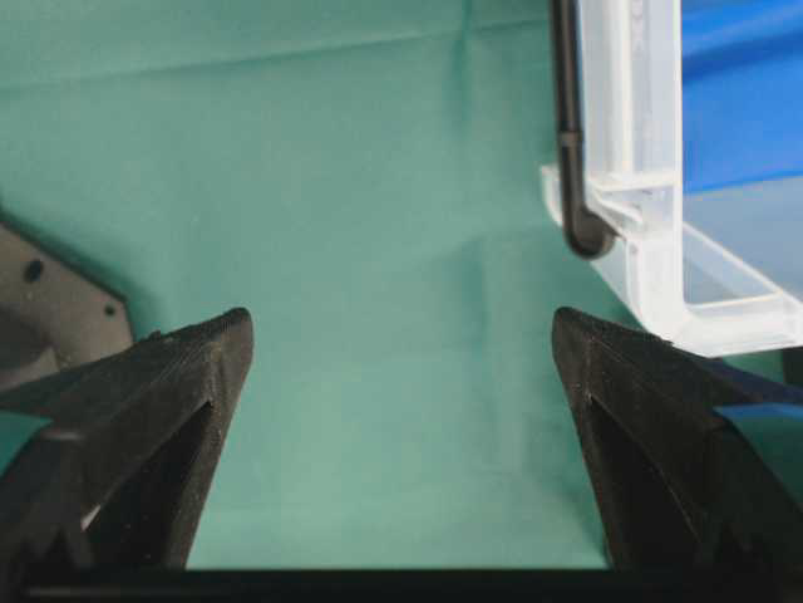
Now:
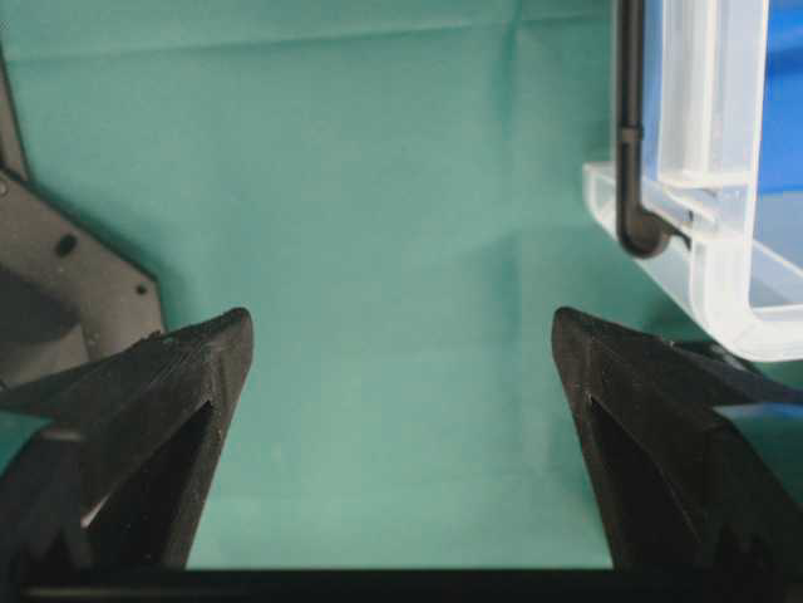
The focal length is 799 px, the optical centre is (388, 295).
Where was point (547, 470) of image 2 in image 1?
[525, 470]
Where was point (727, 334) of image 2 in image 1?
[667, 333]
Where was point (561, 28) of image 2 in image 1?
[510, 34]
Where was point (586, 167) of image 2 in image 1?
[543, 170]
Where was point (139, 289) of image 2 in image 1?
[108, 310]
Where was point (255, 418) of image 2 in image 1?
[232, 431]
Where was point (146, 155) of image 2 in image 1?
[110, 178]
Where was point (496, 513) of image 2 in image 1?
[477, 514]
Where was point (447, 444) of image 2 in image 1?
[424, 448]
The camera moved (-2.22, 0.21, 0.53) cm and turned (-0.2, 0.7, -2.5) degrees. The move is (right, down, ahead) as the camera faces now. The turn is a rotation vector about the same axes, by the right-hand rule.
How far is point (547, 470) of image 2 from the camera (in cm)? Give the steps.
Match in image 1: (525, 470)
Lens distortion: small
Corrected for the turn = (525, 470) rotated by (0.2, -0.7, 2.5) degrees = (507, 472)
Disparity in x = 507 − 547 = -40 px
Pixels from centre = 507 − 388 = 119 px
Depth = (focal length × move right − pixels from centre × move ahead) / disparity = (799 × (-2.22) − 119 × 0.53) / (-40) = (-1773.78 − 63.07) / (-40) = -1836.85 / (-40) = 45.9 cm
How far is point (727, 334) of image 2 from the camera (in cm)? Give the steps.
Match in image 1: (667, 333)
Lens distortion: small
Corrected for the turn = (667, 333) rotated by (0.2, -0.7, 2.5) degrees = (654, 342)
Disparity in x = 654 − 727 = -73 px
Pixels from centre = 654 − 388 = 266 px
Depth = (focal length × move right − pixels from centre × move ahead) / disparity = (799 × (-2.22) − 266 × 0.53) / (-73) = (-1773.78 − 140.98) / (-73) = -1914.76 / (-73) = 26.2 cm
